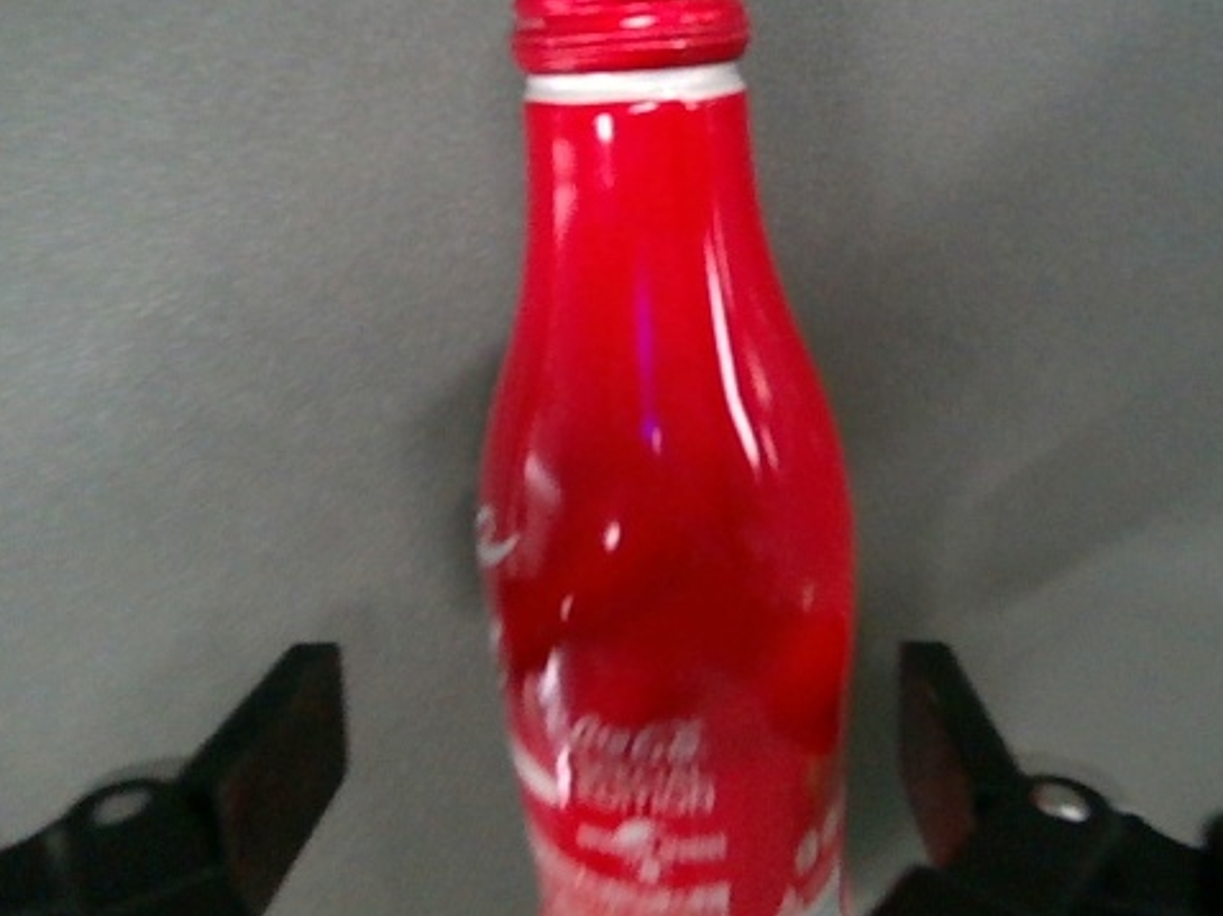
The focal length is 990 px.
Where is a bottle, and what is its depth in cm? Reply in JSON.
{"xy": [661, 479], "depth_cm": 12.6}
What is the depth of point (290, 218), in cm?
14.3
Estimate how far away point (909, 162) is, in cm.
14.4
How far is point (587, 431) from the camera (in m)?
0.127
